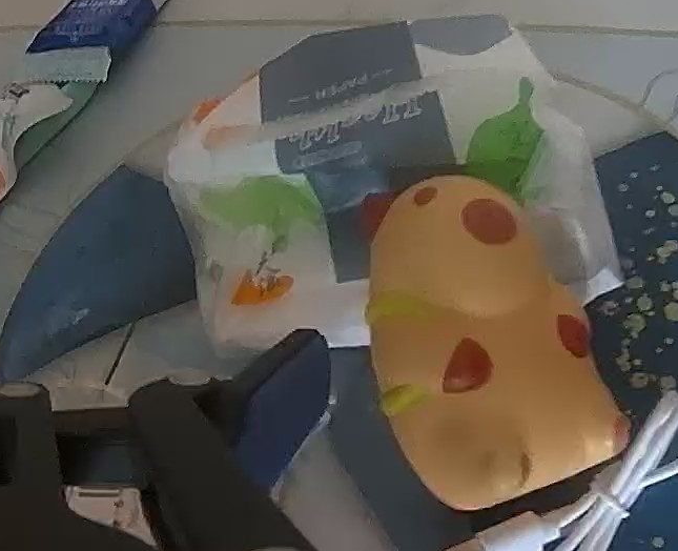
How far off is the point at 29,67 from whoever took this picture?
12 inches
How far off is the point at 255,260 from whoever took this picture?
8 inches
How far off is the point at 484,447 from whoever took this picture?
6 inches
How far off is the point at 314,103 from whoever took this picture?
8 inches
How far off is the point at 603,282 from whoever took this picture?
8 inches
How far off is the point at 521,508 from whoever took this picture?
7 inches
